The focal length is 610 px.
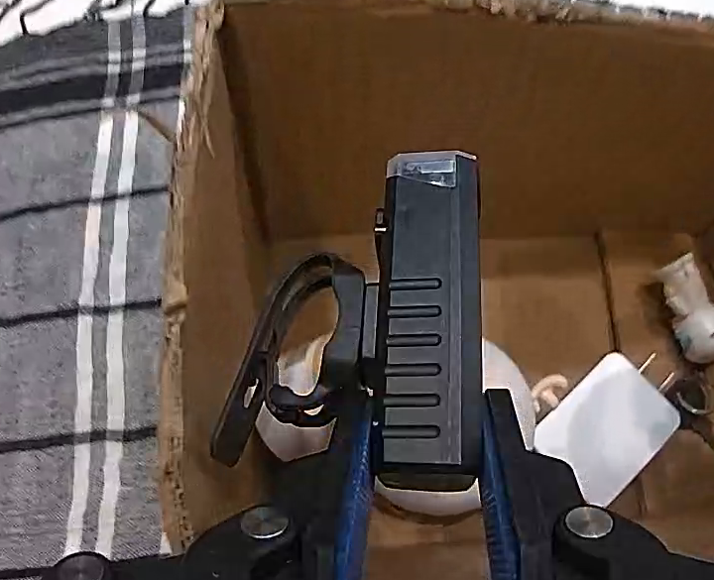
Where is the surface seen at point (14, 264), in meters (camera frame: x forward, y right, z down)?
(0.276, -0.175, -0.011)

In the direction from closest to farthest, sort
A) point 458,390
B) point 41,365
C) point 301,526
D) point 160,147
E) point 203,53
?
1. point 301,526
2. point 458,390
3. point 203,53
4. point 41,365
5. point 160,147

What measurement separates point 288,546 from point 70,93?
322 mm

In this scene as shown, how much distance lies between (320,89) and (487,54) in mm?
51

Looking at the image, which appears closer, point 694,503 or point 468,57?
point 468,57

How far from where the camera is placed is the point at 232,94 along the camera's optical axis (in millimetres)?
166

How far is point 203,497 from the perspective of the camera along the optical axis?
11.4 centimetres

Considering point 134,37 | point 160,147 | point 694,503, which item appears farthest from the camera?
point 134,37

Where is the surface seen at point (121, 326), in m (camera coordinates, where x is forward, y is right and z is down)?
(0.267, -0.109, 0.018)

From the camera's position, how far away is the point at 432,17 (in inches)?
5.96

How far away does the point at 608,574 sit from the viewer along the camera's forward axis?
68 millimetres

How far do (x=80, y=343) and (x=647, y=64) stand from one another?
0.847ft

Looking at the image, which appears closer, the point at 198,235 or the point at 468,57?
the point at 198,235

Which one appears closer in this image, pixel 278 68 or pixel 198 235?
pixel 198 235

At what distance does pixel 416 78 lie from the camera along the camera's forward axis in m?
0.175

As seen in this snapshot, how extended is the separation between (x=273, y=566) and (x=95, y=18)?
371 mm

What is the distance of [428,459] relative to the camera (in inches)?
4.13

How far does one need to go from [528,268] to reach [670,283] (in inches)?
2.66

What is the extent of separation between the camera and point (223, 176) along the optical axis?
0.524 feet

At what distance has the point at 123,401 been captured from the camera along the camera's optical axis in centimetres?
25.5

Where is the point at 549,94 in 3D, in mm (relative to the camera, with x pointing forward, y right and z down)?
(182, 61, -63)

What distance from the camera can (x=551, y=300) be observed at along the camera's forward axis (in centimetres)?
27.2

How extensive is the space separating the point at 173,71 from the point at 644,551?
0.333 m
